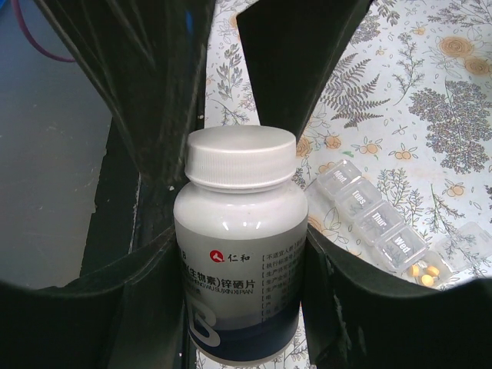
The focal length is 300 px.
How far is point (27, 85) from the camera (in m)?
0.471
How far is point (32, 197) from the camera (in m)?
0.374
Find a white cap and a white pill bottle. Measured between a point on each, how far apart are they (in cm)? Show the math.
White cap: pixel (229, 157), depth ≈ 9.0 cm
White pill bottle: pixel (241, 211), depth ≈ 9.4 cm
Offset across the image ≈ 1.7 cm
Depth offset = 9.4 - 9.0 = 0.4 cm
Total distance = √(offset across the image² + depth offset²) = √(1.7² + 0.4²) = 1.7 cm
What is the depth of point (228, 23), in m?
0.473
